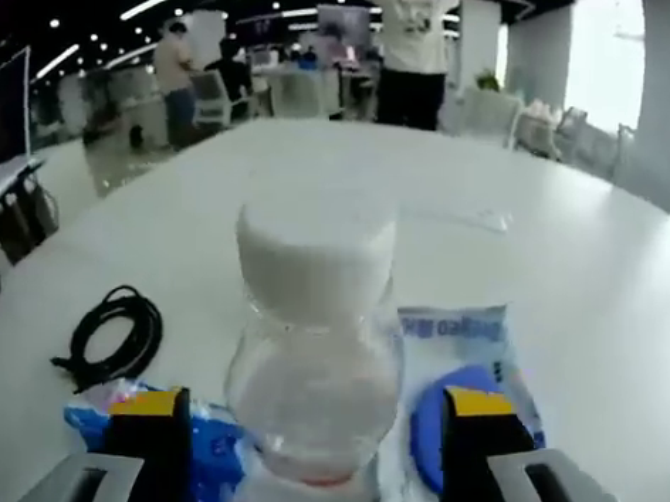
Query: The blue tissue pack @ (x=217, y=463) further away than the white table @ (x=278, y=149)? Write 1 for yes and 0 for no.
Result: 0
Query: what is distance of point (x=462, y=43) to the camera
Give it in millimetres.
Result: 3811 millimetres
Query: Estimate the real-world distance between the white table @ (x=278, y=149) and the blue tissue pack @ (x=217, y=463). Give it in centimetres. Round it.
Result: 67 centimetres
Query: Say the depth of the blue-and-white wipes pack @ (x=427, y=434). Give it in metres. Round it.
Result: 0.16 metres
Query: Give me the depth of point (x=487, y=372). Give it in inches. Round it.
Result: 8 inches
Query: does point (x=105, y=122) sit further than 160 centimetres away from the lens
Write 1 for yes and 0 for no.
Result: 1
